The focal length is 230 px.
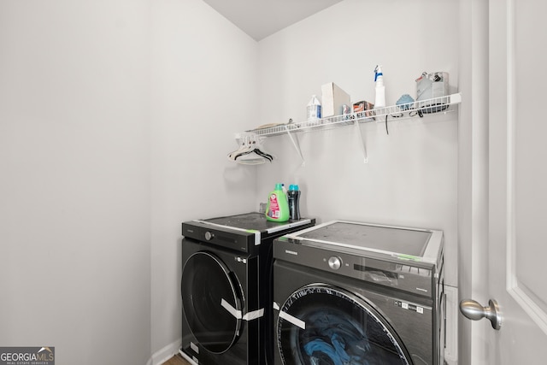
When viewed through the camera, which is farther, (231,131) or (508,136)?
(231,131)

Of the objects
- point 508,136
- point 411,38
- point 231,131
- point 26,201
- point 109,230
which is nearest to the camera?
point 508,136

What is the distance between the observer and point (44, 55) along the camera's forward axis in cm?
113

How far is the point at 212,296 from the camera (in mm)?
1542

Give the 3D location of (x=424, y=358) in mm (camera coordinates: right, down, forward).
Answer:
(568, 663, 863)

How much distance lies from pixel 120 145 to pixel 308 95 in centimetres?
160

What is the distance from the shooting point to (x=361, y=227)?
5.39ft

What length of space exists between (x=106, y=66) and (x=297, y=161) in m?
1.58

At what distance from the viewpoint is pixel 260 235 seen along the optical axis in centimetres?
141

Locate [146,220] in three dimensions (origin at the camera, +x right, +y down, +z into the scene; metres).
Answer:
(-0.89, 0.26, 1.61)

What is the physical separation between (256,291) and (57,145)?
1.33 meters

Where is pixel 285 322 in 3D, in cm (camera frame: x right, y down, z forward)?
(6, 76, 124)

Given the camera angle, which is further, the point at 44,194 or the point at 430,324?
the point at 44,194

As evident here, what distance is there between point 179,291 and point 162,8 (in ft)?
7.24

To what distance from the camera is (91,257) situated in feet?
4.25

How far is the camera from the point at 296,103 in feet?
7.37

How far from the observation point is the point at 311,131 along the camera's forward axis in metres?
2.12

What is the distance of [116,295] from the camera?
1.41 meters

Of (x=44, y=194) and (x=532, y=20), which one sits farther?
(x=44, y=194)

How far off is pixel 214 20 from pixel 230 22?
21 cm

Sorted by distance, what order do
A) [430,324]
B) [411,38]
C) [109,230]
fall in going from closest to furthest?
[430,324] → [109,230] → [411,38]

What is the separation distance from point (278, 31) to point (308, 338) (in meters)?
2.68

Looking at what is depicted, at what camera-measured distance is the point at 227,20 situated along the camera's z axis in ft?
7.37
